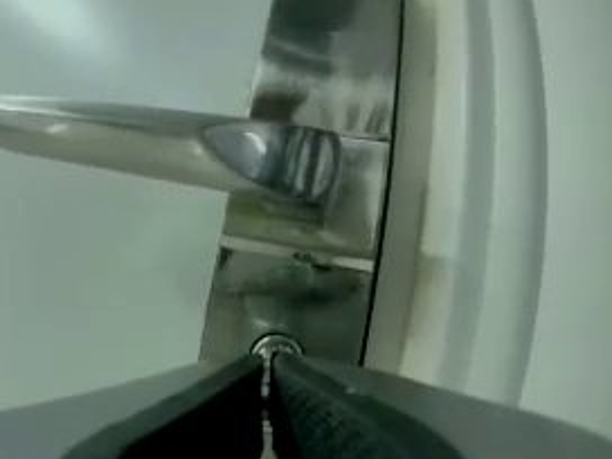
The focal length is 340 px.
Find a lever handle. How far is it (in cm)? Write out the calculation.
Pixel: (237, 156)
Edge pixels: (151, 175), (161, 108)
Size in the image = √((161 − 151)² + (175 − 108)²) = 68 px
Actual size ≈ 1.9 cm
Depth = focal length × actual size ÷ size in the image = 340 × 1.9 ÷ 68 = 9.5 cm
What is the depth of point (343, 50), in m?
0.15
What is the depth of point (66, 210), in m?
0.17
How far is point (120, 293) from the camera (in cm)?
15.3
